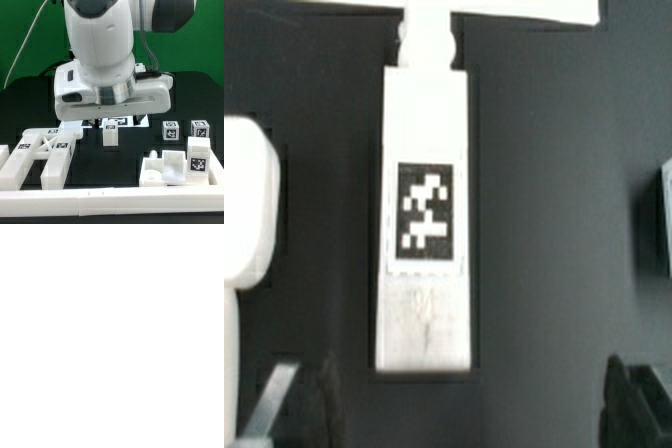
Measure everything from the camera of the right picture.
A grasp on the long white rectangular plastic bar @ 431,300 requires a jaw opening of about 1.2 inches.
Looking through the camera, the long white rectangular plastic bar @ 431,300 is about 4.2 inches away.
